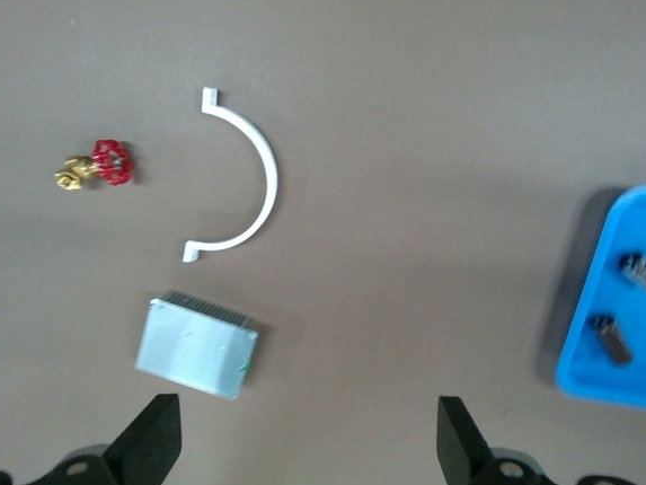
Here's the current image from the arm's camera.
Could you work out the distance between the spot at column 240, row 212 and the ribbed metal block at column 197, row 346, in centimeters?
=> 17.0 centimetres
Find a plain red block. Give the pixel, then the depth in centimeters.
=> not found
